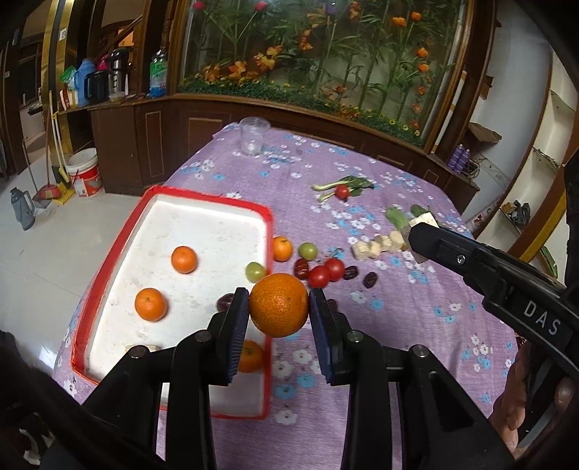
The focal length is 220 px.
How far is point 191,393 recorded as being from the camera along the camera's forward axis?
4.9cm

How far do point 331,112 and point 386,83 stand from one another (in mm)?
463

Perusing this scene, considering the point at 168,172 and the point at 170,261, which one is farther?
the point at 168,172

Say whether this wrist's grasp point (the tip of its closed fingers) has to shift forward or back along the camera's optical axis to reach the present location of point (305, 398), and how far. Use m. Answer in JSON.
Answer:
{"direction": "forward", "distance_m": 0.058}

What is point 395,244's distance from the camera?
0.372 metres

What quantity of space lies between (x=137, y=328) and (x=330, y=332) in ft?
0.723

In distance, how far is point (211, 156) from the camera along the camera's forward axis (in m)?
0.492

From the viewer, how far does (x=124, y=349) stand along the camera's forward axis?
0.571 ft

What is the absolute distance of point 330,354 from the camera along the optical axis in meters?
0.071

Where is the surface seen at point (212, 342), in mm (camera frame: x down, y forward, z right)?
(40, 75, -25)

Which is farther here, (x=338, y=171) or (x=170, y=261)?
(x=338, y=171)

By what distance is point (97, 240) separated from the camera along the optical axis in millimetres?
1103

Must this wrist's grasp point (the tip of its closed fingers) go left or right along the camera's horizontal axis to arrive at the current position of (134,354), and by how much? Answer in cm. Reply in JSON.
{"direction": "left", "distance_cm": 5.4}

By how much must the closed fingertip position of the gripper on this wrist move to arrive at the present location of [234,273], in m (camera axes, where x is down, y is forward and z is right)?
(0.013, 0.154, -0.057)

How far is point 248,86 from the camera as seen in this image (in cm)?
112.6

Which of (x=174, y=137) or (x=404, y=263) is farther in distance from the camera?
(x=174, y=137)

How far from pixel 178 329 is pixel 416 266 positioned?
0.416 metres

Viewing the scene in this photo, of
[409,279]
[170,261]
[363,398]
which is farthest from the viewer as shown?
[409,279]

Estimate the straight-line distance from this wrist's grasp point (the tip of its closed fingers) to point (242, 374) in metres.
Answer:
0.130

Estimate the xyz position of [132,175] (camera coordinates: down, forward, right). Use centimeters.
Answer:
(-44.4, 131.7, -104.9)

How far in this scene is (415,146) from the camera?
50.83 inches

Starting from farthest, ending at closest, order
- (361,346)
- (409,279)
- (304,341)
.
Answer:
(409,279)
(304,341)
(361,346)

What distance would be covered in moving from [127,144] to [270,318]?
1.580m

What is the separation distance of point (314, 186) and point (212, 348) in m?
0.447

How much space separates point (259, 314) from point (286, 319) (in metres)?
0.014

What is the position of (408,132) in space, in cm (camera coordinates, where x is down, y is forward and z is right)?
(-74.1, 125.3, 91.9)

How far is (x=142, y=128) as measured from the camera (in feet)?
3.645
